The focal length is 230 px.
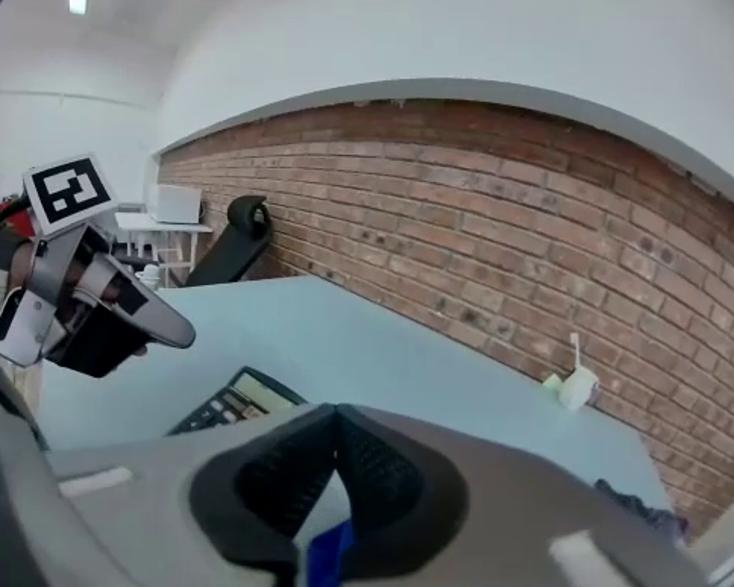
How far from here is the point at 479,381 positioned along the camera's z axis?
496 mm

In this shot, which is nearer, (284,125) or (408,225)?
(408,225)

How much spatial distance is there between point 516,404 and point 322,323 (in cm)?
48.5

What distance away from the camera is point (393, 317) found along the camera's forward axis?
716 mm

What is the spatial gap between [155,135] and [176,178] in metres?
1.18

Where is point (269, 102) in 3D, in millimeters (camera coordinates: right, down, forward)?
(-409, -852, 775)

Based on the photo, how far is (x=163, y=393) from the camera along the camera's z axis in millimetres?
226

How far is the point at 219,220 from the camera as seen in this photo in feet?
4.32

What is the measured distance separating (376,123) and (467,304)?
0.68 meters

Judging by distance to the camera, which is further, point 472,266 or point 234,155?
point 234,155

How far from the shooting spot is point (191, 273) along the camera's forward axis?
3.233ft

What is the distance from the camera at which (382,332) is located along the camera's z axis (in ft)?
1.98

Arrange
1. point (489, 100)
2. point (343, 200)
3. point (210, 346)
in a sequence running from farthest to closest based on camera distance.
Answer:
point (343, 200), point (489, 100), point (210, 346)

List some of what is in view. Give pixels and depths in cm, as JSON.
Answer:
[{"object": "calculator", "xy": [228, 401], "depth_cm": 22.2}]

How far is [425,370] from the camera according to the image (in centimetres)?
48.6

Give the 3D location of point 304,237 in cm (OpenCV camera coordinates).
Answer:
(-26.5, -24.0, 92.9)

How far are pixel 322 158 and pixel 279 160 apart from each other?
286mm

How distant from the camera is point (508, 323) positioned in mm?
589
